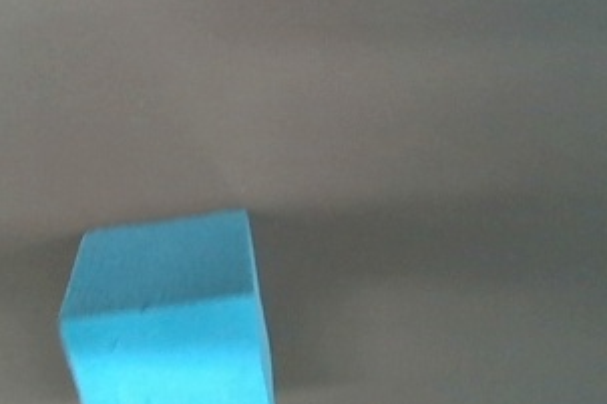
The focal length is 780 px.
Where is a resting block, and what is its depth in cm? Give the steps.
Location: (161, 310)
Opposite edges: (71, 365), (266, 338)
Size in pixels = √((266 − 71)² + (365 − 338)²) = 197 px
True size ≈ 5.7 cm
Depth = focal length × true size / size in pixels = 780 × 5.7 / 197 = 22.6 cm
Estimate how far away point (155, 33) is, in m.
0.253
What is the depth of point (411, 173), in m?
0.269
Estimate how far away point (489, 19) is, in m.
0.251
